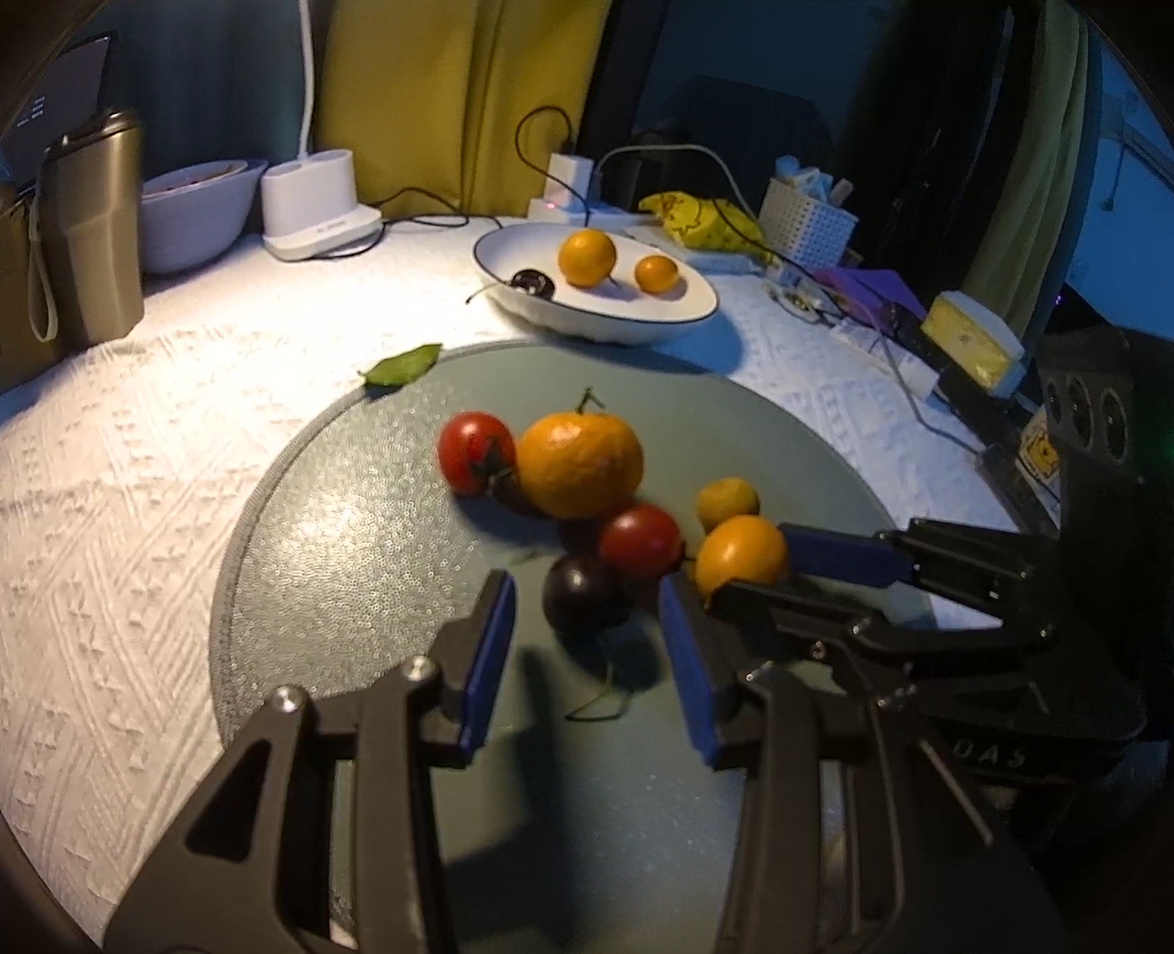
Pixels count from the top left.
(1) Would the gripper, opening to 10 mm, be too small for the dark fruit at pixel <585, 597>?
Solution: Yes.
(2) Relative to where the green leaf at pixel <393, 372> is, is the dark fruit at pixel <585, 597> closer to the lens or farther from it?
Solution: Closer.
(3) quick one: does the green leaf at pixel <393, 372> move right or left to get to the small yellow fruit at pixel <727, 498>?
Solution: Right.
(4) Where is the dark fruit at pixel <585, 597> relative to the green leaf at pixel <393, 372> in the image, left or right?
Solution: Right.
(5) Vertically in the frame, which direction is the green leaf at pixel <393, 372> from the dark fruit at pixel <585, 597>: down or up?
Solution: Up.
